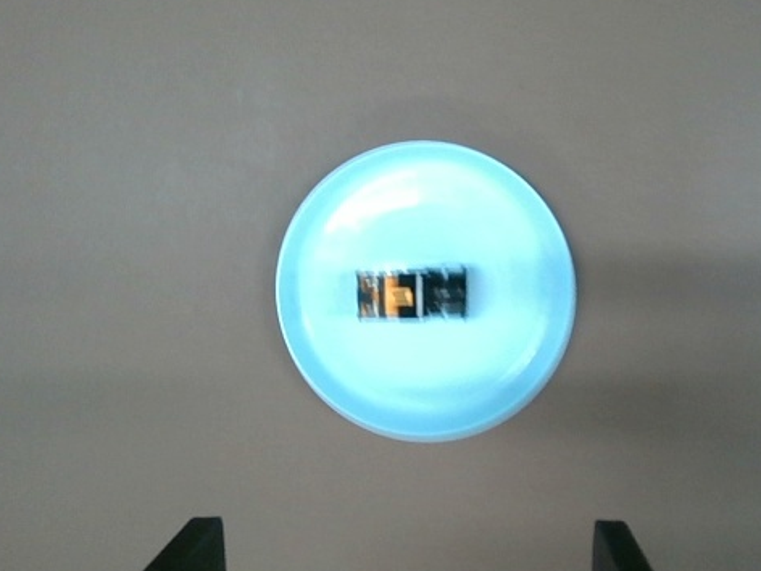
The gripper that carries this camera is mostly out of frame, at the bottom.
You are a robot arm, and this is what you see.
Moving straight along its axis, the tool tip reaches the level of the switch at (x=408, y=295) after 22 centimeters.
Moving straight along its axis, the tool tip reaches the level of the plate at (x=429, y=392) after 25 centimeters.
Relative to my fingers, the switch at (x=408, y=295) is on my left.
